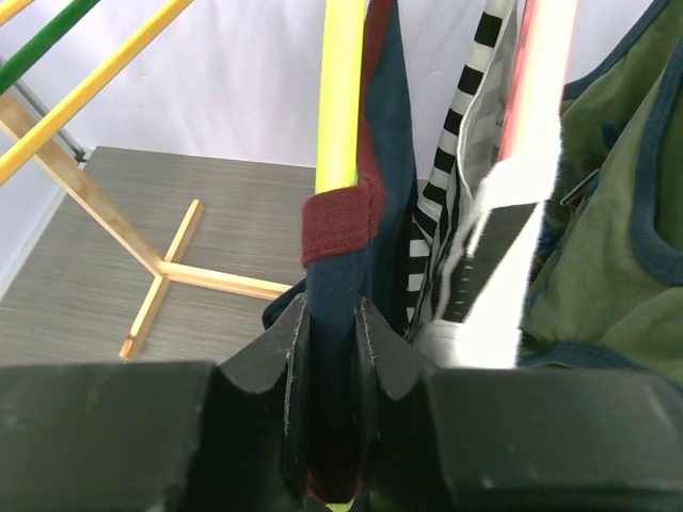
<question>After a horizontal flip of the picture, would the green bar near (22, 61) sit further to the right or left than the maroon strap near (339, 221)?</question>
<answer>right</answer>
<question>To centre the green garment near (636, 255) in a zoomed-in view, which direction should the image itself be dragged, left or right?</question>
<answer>left</answer>
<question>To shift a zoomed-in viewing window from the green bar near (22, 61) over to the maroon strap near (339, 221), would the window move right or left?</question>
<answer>right</answer>
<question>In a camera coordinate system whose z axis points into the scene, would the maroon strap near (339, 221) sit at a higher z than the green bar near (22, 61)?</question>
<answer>no</answer>
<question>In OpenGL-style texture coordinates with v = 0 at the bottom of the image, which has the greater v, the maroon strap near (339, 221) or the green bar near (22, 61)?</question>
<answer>the green bar</answer>
